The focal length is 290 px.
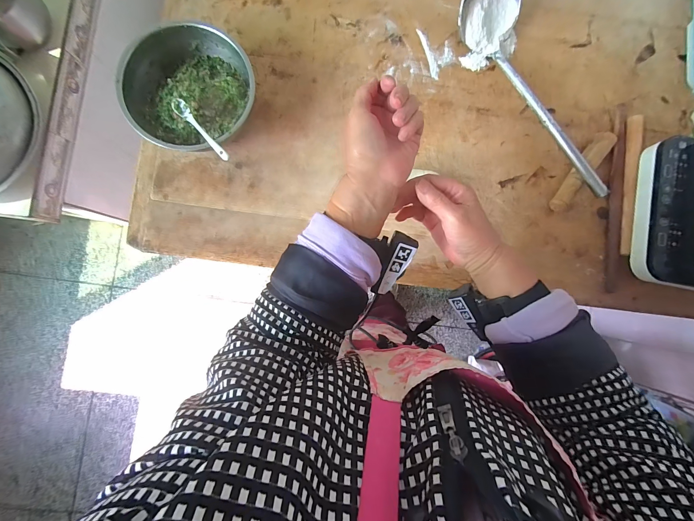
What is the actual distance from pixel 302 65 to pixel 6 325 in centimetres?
174.5

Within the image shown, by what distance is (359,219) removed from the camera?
0.291 meters

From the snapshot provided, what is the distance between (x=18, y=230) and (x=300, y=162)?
5.137ft

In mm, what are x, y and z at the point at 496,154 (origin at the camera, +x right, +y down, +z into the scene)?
(314, -222, 617)

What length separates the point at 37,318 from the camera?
131.3 cm

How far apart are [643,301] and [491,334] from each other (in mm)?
530

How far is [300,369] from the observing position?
0.253 m

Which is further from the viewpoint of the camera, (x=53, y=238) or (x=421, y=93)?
(x=53, y=238)

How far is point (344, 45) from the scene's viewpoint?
0.616 m

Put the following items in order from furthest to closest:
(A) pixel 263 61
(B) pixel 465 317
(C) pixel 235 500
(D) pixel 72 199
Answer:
(D) pixel 72 199, (A) pixel 263 61, (B) pixel 465 317, (C) pixel 235 500

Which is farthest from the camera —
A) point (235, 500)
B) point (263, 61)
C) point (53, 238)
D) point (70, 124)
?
point (53, 238)

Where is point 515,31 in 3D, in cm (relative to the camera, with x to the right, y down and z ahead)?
(37.6, -50.9, 65.3)

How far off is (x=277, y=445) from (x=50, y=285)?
1.725 meters

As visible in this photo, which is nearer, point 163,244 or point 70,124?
point 163,244

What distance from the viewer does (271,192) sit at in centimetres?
58.1

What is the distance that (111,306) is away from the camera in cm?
132.6

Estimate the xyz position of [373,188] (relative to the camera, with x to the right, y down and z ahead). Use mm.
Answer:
(26, -70, 286)

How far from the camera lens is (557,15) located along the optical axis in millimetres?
672

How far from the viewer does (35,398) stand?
1.345 metres

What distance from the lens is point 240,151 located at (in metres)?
0.584

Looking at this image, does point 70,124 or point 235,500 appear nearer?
point 235,500

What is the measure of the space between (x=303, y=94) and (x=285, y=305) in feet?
1.625

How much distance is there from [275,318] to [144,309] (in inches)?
55.96
